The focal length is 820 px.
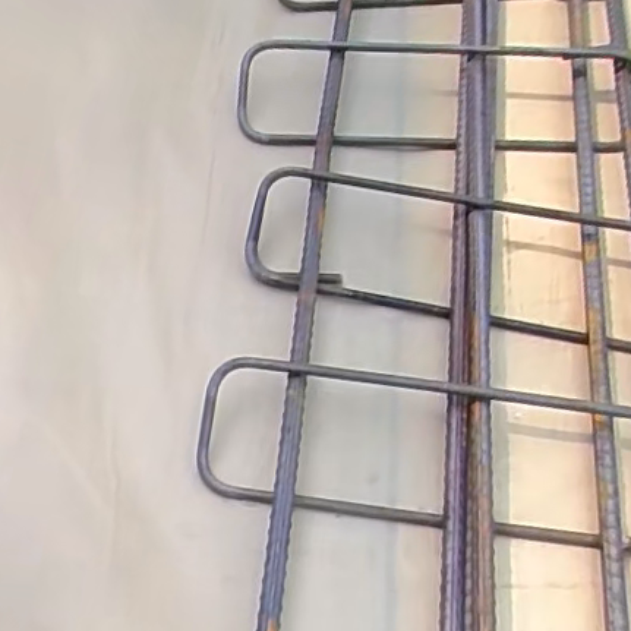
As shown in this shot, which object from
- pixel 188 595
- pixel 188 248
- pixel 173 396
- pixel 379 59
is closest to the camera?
pixel 188 595

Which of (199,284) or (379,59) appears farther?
(379,59)

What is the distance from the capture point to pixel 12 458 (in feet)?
1.649

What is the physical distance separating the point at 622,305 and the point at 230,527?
299mm

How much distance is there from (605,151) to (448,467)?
304 millimetres

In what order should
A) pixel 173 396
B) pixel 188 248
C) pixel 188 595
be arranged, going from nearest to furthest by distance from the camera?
pixel 188 595
pixel 173 396
pixel 188 248

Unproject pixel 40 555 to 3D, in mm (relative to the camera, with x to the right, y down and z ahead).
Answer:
(-161, 141, 470)

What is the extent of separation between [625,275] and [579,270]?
0.034 metres

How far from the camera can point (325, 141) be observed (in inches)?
24.46

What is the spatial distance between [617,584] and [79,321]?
36.7cm

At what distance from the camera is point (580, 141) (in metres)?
0.629

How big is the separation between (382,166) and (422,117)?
69 millimetres

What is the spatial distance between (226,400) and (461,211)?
209mm

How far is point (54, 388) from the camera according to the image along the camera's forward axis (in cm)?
52.8

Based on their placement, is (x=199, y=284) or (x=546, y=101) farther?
(x=546, y=101)

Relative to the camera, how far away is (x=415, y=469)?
0.491 metres

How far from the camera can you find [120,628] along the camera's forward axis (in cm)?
44.0

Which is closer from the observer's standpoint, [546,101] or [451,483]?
[451,483]

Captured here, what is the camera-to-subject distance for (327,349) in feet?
1.731

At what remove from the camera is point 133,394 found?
0.522 m

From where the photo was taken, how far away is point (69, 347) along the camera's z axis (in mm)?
544

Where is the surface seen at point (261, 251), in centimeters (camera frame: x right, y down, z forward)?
(-3.8, -4.5, 57.0)

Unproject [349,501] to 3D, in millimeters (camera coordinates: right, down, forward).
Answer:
(19, 108, 478)
